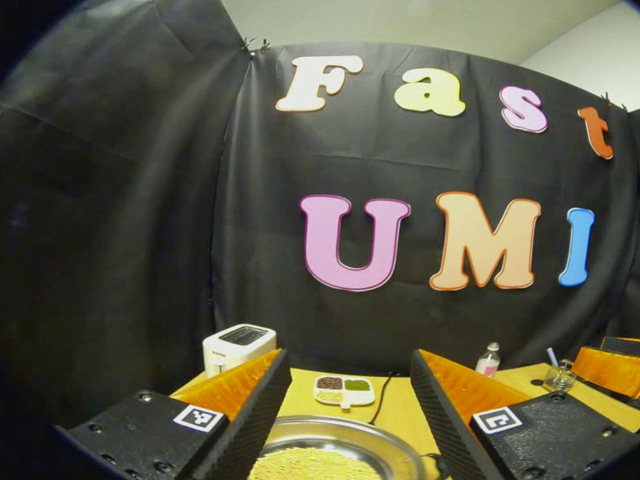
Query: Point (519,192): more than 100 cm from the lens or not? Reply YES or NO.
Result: NO
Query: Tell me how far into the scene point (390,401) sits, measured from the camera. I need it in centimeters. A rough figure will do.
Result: 55 cm
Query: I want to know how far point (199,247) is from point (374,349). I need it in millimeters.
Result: 631 mm
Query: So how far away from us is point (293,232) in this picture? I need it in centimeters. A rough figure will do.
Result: 80 cm
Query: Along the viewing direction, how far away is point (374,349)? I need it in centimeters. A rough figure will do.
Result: 73 cm
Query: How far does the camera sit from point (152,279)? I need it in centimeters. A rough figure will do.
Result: 56 cm
